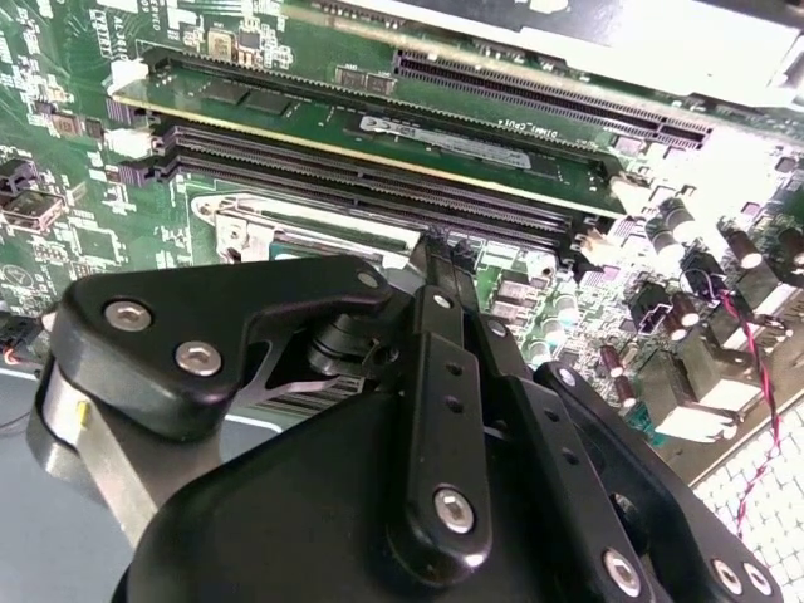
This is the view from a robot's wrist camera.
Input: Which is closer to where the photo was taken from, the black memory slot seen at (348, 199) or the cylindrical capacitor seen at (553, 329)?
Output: The black memory slot
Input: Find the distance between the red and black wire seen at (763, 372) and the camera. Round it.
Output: 15 cm
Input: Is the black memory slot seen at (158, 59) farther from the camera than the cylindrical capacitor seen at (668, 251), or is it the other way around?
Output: The cylindrical capacitor
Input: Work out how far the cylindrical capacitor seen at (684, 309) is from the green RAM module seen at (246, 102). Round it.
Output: 16 cm
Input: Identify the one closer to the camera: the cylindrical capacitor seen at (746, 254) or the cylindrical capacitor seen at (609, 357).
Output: The cylindrical capacitor seen at (746, 254)
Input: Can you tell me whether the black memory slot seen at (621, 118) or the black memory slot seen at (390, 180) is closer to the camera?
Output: The black memory slot seen at (621, 118)
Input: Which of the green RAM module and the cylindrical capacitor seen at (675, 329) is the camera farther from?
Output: The cylindrical capacitor
